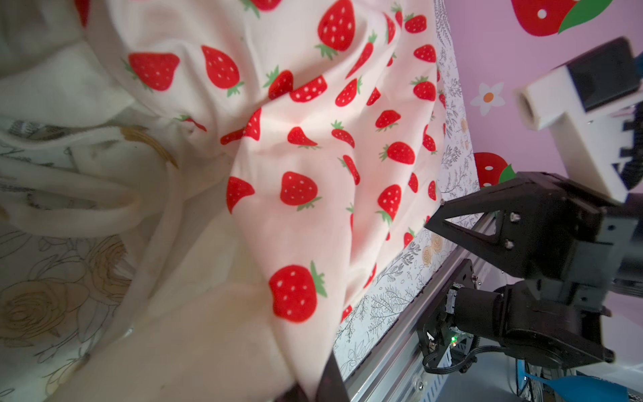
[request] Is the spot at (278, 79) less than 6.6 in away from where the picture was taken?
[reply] Yes
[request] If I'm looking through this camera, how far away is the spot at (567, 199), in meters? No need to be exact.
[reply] 0.16 m
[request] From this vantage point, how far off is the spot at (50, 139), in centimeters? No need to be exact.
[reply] 11 cm
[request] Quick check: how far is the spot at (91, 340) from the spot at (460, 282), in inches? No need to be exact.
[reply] 17 in
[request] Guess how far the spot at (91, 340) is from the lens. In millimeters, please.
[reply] 115 mm
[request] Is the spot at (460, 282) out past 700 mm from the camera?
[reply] No
